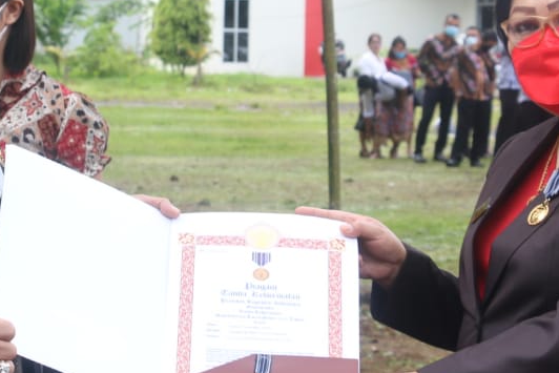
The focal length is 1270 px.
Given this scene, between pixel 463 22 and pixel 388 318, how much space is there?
32.0 meters

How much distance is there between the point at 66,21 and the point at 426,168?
1614 centimetres

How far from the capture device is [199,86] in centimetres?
2929

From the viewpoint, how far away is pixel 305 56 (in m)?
32.9

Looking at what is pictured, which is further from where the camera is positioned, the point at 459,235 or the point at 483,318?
the point at 459,235

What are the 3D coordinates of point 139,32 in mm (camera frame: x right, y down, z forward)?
(-3950, -4352, 35548)

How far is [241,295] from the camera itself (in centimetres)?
241

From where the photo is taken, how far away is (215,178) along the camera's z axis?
44.6ft

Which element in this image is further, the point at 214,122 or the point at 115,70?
the point at 115,70

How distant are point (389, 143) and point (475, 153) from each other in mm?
2514

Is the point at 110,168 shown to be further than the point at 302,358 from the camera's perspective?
Yes

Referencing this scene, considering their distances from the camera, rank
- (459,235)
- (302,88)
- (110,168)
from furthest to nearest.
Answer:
(302,88) > (110,168) > (459,235)

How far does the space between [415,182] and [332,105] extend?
723 cm

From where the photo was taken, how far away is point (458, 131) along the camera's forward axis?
16.4 metres

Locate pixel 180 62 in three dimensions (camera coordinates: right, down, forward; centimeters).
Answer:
(-236, -295, 3009)

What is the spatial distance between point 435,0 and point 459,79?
18.4 m

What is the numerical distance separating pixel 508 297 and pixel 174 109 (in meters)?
21.0

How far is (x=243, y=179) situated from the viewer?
13645 millimetres

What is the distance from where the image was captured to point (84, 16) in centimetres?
3462

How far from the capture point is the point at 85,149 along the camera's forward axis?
401 cm

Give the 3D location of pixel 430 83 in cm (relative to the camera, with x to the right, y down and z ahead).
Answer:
(199, -137, 1709)

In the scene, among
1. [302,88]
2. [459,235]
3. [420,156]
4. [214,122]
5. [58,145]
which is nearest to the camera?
[58,145]

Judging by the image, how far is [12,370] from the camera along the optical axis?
1951 mm
